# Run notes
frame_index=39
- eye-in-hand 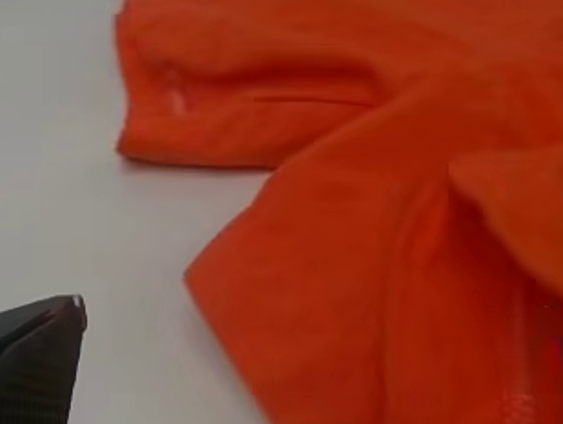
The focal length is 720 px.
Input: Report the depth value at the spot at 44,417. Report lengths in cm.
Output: 8.4
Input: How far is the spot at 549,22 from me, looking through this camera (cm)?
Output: 29.1
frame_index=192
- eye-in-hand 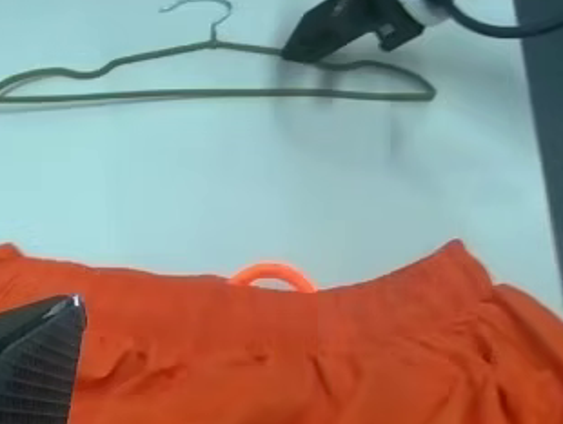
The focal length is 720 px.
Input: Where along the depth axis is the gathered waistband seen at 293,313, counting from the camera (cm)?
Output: 27.1
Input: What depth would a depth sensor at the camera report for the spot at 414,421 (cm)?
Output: 23.6
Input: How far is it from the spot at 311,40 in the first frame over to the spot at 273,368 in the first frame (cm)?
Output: 15.5
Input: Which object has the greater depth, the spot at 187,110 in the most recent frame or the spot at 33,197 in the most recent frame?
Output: spot at 187,110 in the most recent frame
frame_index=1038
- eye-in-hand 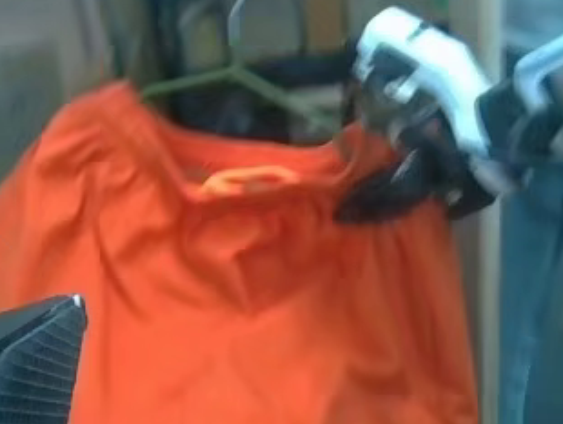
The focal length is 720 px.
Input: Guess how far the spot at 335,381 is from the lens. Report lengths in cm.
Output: 44.7
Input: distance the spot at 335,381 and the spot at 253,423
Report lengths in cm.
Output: 6.1
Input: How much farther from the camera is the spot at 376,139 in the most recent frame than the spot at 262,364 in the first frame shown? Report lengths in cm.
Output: 24.8
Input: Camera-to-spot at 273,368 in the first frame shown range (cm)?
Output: 17.9
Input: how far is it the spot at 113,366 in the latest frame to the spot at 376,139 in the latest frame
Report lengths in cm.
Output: 21.6
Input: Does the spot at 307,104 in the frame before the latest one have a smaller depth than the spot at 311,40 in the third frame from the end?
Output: nope
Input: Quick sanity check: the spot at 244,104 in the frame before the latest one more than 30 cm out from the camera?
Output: yep
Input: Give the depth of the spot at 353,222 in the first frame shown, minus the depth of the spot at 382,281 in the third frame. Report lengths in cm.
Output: -26.1
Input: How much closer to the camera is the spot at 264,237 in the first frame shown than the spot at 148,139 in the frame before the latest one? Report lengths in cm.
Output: 21.3
